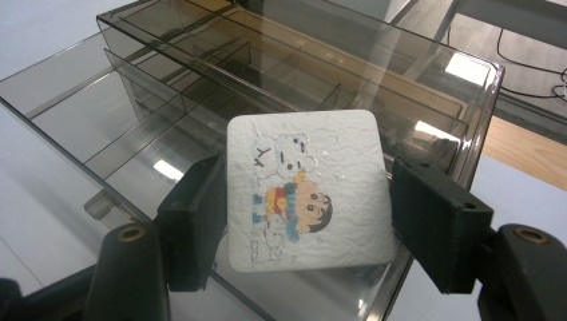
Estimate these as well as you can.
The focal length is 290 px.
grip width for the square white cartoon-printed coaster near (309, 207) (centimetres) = 4.8
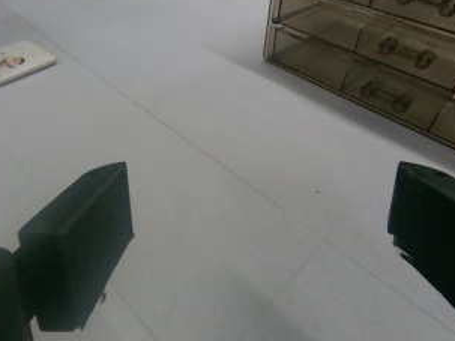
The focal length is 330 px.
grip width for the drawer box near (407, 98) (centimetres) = 3.0
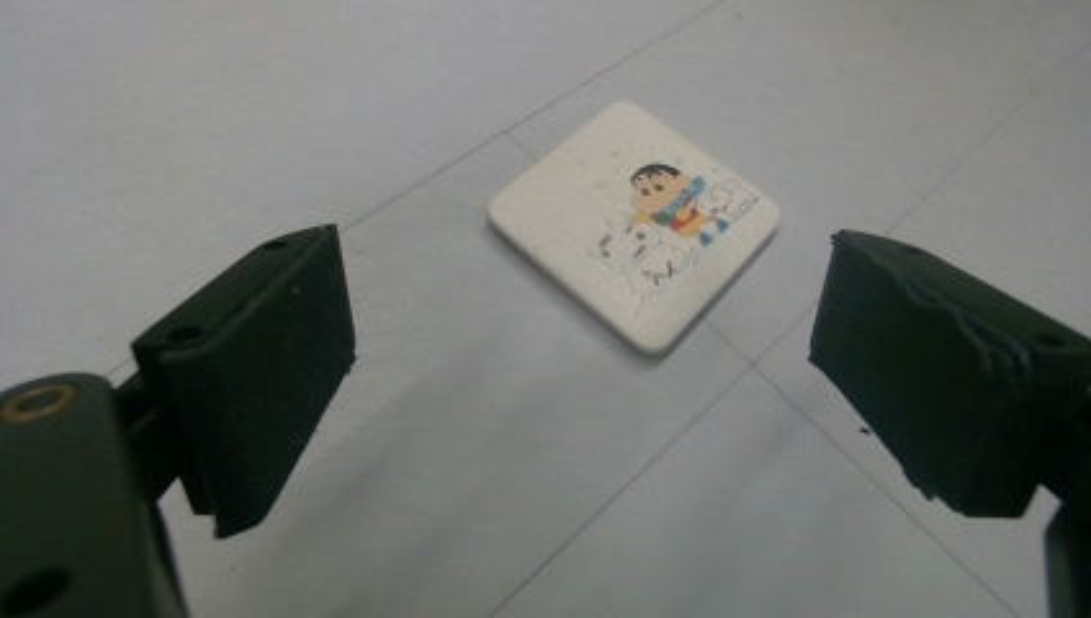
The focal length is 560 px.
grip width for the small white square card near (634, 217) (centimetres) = 5.6
